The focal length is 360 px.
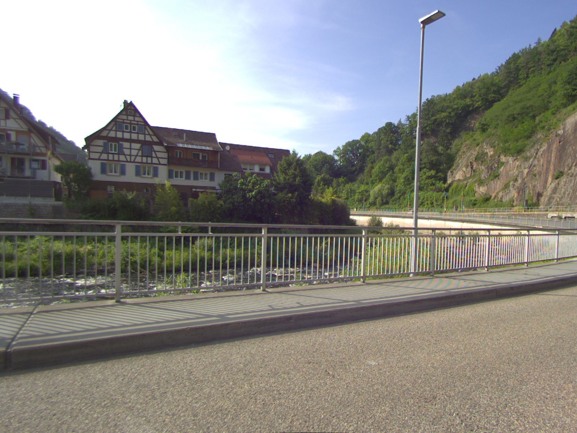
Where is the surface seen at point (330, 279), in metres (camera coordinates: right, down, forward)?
(0.90, 1.30, 7.53)

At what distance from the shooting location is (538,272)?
946cm

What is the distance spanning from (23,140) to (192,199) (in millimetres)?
19864

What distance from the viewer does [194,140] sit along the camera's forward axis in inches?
1982

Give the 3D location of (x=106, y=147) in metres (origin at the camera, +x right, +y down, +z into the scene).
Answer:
(-22.45, -8.15, 45.66)

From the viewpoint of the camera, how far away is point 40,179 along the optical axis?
40.2 meters

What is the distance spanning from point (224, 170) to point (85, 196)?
16.0 metres

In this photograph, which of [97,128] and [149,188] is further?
[149,188]

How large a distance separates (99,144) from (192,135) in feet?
38.2

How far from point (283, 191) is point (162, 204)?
16.4 metres

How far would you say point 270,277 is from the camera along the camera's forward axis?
270 inches

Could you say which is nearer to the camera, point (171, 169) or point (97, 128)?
point (97, 128)

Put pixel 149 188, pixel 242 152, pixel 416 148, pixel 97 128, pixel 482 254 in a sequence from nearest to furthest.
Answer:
pixel 416 148, pixel 482 254, pixel 97 128, pixel 149 188, pixel 242 152

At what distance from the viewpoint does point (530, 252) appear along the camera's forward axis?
11.6 metres

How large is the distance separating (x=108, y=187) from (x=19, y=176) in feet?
33.6

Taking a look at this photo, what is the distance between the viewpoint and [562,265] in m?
11.0

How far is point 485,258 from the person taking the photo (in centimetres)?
1016

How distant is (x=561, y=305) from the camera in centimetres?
647

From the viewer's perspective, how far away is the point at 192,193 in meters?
46.4

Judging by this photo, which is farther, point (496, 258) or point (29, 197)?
point (29, 197)

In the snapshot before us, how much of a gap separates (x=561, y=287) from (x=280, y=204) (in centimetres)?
4322

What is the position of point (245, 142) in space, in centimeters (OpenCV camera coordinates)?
(-824, -1360, 6905)

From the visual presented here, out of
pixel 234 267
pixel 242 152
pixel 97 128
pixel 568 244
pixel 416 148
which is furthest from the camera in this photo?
pixel 242 152
